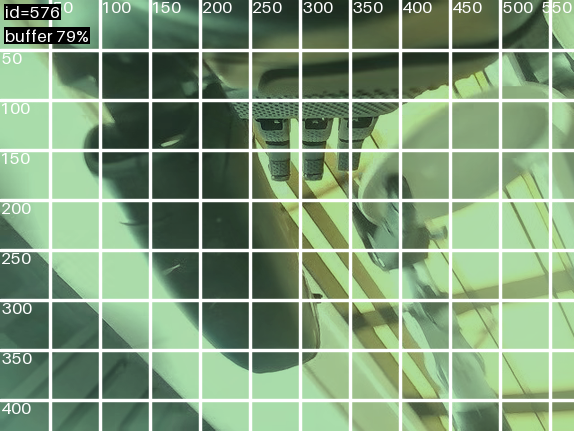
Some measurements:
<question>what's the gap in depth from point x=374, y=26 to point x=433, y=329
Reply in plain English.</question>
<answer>Estimated 0.319 m.</answer>
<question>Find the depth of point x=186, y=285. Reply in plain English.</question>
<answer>About 0.065 m from the camera.</answer>
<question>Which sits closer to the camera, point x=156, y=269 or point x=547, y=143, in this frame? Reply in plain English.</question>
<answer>Point x=156, y=269, I think.</answer>
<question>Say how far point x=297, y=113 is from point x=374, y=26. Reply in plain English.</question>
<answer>I'd say 0.045 m.</answer>
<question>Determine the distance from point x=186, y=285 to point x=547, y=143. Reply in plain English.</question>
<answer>0.377 m or so.</answer>
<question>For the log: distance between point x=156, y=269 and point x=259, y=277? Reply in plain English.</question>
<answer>My estimate is 0.024 m.</answer>
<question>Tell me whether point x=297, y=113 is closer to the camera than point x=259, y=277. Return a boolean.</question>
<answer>False</answer>
